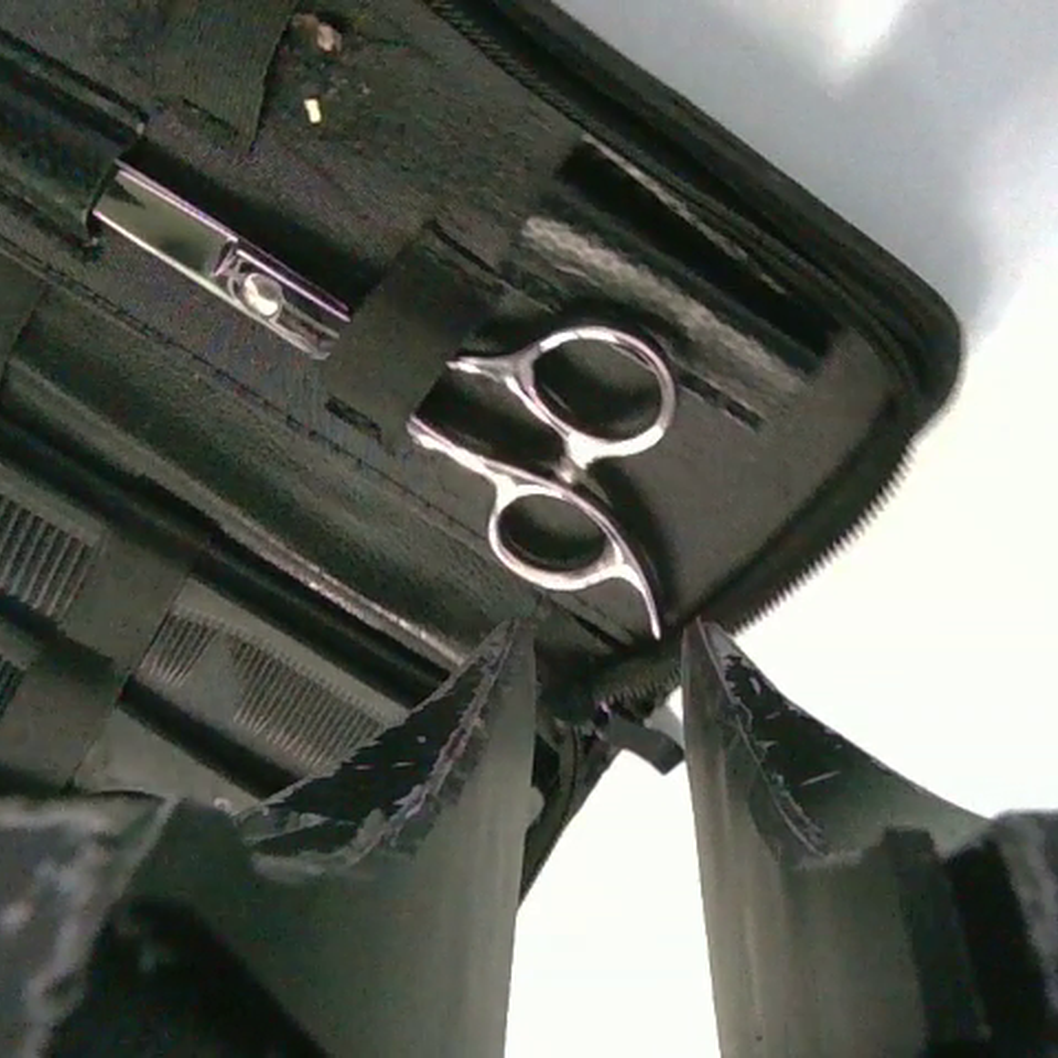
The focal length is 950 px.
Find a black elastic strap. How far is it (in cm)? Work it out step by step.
Position in the image: (62, 706)
Endpoints: (60, 634), (128, 675)
Span in the image = sqrt((128 - 60)^2 + (675 - 634)^2) = 79 px
Real span: about 1.9 cm
Depth = focal length * real span / span in the image = 950 * 1.9 / 79 = 22.8 cm
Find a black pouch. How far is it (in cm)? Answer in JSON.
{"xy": [120, 252], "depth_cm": 17.5}
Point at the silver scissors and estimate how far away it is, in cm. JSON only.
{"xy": [516, 483], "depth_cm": 18.6}
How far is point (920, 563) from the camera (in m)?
0.190
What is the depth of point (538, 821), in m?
0.226
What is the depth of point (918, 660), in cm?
20.1
